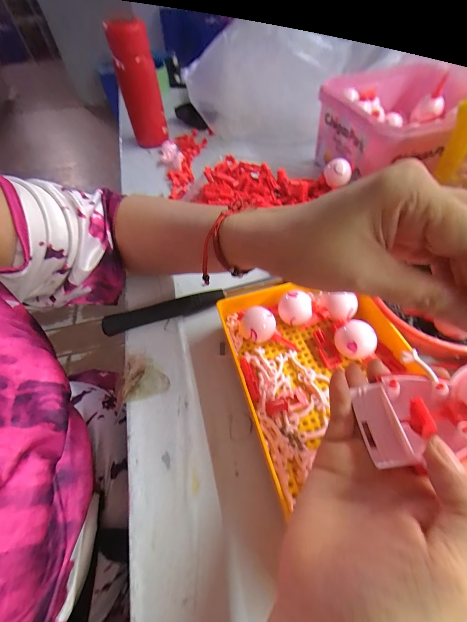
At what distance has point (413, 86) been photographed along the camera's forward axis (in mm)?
417

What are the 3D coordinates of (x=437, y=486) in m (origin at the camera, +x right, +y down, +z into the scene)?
(0.088, 0.075, 0.113)

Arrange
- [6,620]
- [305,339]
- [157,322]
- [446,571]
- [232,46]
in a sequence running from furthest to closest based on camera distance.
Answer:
[232,46] → [157,322] → [305,339] → [6,620] → [446,571]

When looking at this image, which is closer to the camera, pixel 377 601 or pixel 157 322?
pixel 377 601

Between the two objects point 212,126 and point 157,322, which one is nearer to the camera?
point 157,322

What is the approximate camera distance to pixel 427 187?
11.2 cm

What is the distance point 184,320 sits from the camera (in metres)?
0.298

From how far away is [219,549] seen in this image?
0.605 feet

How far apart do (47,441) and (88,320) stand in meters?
1.155

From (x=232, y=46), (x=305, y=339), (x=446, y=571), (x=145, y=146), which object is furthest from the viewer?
(x=145, y=146)

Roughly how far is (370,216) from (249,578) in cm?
23.5

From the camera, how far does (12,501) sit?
18.4 centimetres

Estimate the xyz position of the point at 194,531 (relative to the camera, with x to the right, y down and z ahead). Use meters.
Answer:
(-0.029, 0.161, 0.191)

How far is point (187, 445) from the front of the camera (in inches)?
8.82

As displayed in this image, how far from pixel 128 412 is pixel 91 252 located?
0.525 ft

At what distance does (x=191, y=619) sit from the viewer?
0.165 meters

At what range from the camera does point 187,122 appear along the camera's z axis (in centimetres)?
64.3

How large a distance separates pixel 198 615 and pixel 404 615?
14.2 cm

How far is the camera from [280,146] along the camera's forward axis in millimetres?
559

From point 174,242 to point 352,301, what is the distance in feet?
0.591

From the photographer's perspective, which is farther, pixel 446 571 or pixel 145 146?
pixel 145 146

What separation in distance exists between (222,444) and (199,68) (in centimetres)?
79.6

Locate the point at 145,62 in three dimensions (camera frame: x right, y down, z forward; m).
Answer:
(-0.156, -0.440, 0.464)
